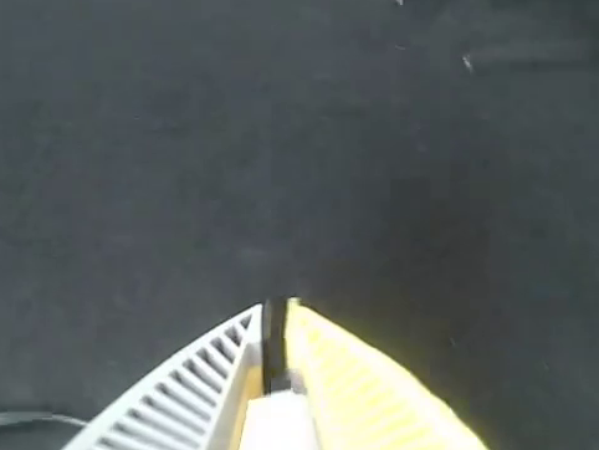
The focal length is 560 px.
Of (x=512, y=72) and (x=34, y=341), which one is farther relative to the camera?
(x=512, y=72)

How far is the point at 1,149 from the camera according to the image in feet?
0.720

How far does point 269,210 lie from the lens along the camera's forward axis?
0.674ft

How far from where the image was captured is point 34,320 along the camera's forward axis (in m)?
0.186

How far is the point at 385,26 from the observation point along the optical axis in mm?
254

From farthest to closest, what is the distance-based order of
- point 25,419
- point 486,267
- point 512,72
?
1. point 512,72
2. point 486,267
3. point 25,419

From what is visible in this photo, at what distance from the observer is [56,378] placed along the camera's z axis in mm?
176

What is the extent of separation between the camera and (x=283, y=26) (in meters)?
0.254

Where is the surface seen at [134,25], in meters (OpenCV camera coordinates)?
(-0.073, -0.089, 0.254)

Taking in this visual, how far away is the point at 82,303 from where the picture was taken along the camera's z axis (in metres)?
0.188

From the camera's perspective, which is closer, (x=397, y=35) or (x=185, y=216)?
(x=185, y=216)

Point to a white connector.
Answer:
[277,438]

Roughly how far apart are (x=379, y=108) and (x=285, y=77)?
0.042 meters

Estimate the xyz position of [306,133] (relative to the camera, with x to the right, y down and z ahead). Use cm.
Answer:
(0.3, -3.6, 22.3)

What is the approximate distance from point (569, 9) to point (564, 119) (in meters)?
0.067

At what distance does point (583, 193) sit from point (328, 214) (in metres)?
0.095

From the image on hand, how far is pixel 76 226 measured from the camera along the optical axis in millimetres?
203

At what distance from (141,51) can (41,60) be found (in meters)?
0.042
